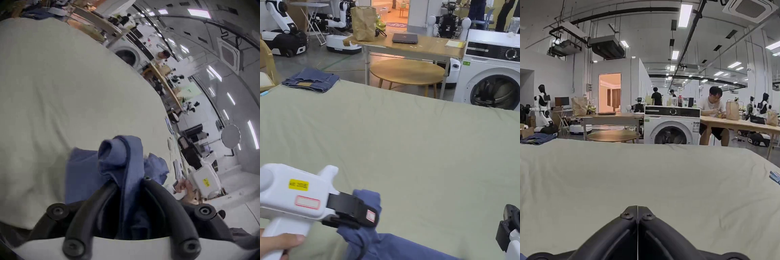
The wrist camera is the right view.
front-most of point <659, 162>, point <704, 81>	point <659, 162>
front-most of point <713, 117>, point <731, 53>	point <713, 117>
front-most of point <553, 63>, point <608, 160>	point <608, 160>
point <585, 216> depth value (metres)	0.3
spatial distance point <704, 81> to point <608, 160> (metres)	8.2
